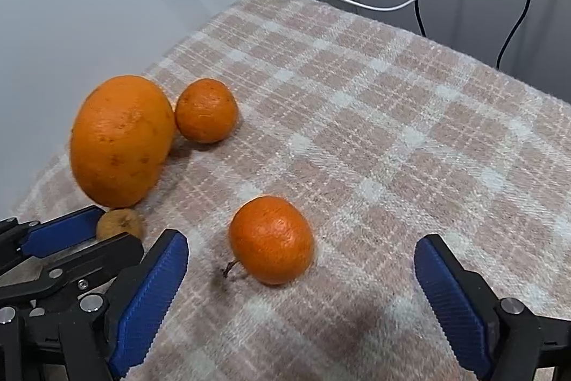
If the photo were cut vertically halfway between the mandarin located at (272, 238) and the large orange located at (121, 141), would the large orange located at (121, 141) be on the right or left piece?
Answer:
left
Scanning the photo from the right edge inward, does the mandarin located at (272, 238) show up earlier than the large orange located at (121, 141)?
Answer:
yes
